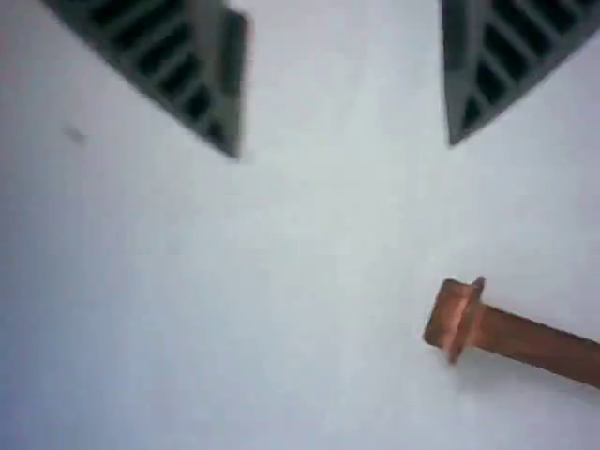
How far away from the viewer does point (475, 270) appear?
245mm
